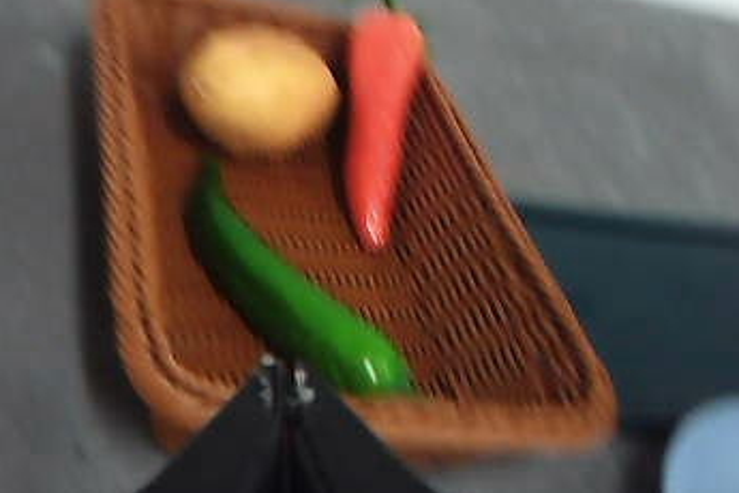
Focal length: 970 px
[request] Would the NumPy slice img[:, img.shape[1] // 2:] include the part of the wicker basket located at (146, 324)?
[reply] no
[request] A hand reaching in from which edge of the photo is less likely to knock the wicker basket located at (146, 324), left or right?
[reply] right
